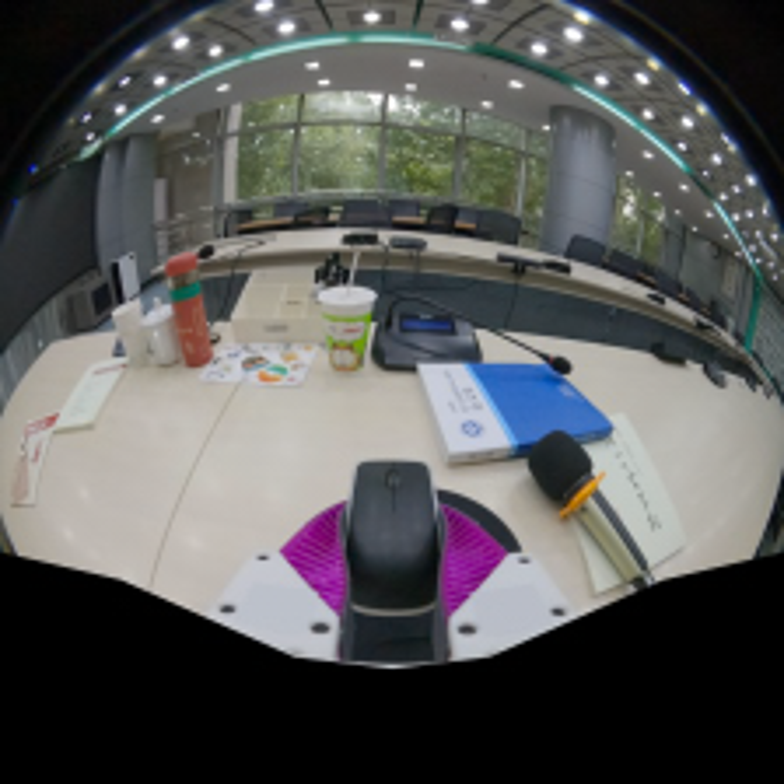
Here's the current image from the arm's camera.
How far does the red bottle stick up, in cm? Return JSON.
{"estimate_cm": 20.8}
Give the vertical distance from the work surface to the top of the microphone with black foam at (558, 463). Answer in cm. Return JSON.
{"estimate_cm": 7.0}
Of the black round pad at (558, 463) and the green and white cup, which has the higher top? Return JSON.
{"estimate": "green and white cup"}
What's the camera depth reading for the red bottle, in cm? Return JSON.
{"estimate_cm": 41.1}
